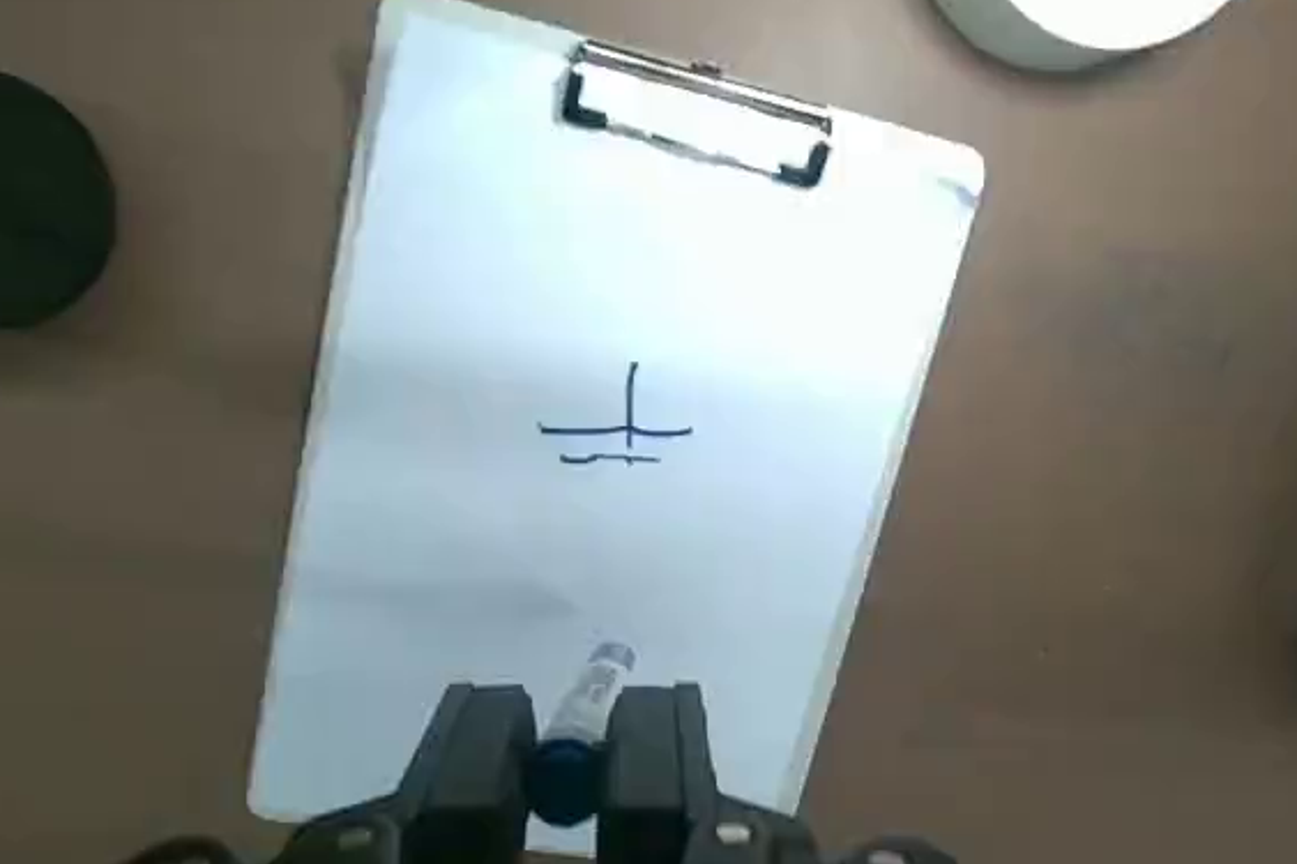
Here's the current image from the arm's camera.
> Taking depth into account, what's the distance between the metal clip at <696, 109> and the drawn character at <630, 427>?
about 4.5 inches
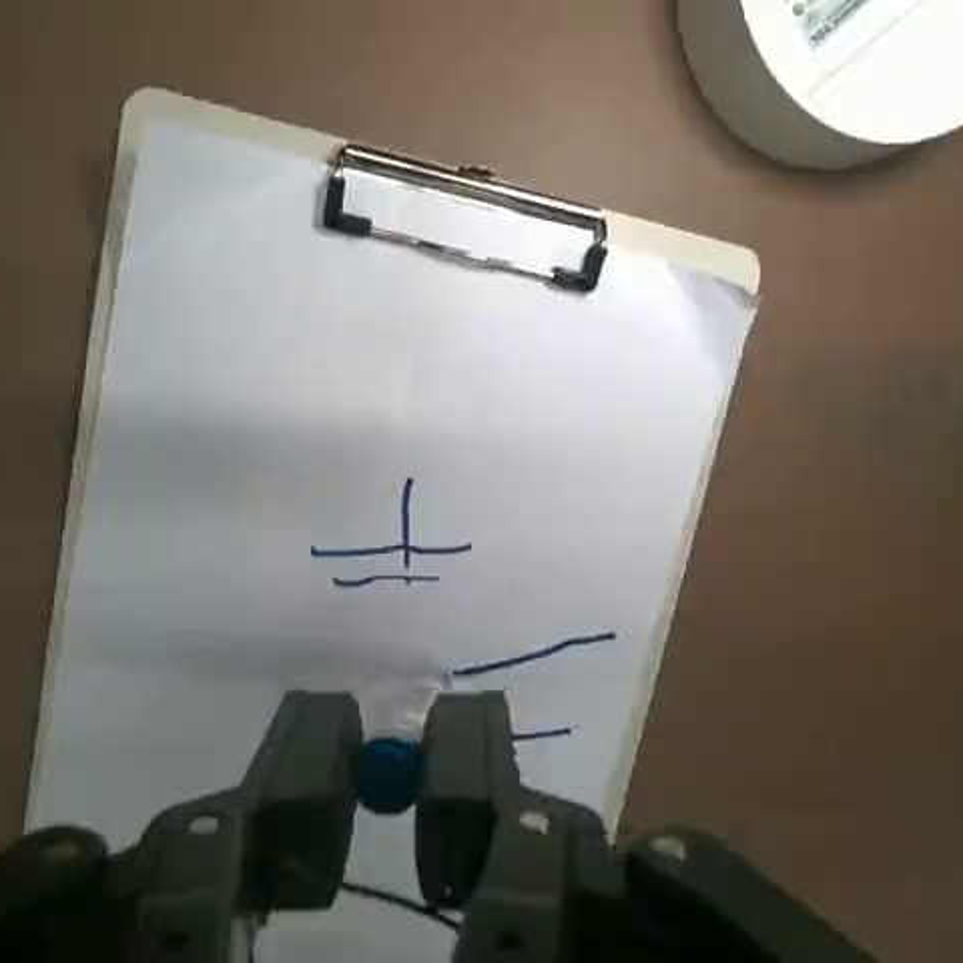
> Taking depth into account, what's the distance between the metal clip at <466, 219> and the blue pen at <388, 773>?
about 7.3 inches
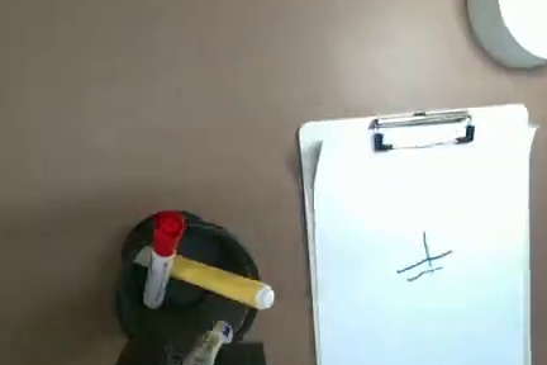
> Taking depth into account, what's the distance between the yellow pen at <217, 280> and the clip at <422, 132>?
about 9.2 inches
